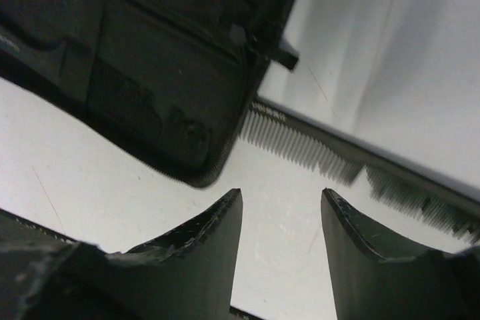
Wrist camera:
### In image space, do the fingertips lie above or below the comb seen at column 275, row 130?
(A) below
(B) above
(A) below

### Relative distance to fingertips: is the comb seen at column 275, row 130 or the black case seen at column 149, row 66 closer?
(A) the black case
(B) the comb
(B) the comb

